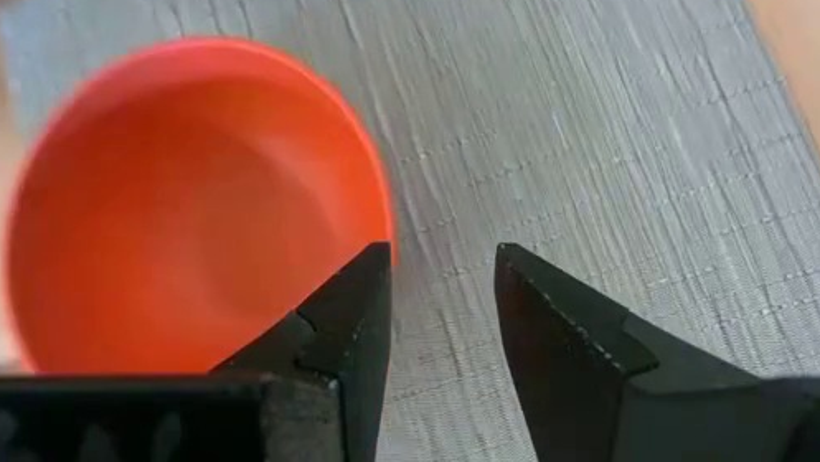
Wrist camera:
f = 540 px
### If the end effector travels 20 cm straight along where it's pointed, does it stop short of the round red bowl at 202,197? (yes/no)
no

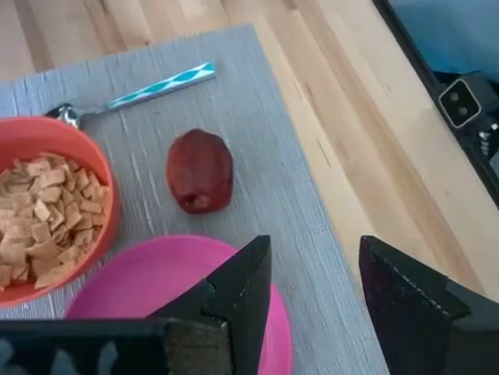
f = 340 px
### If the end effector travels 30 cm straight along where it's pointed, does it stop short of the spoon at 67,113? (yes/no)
no

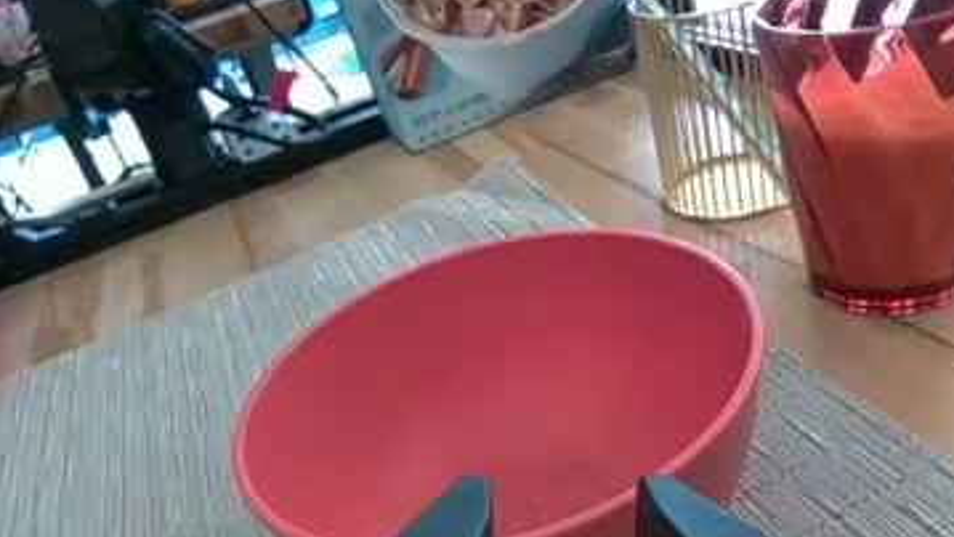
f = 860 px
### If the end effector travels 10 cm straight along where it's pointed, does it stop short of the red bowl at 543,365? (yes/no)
yes

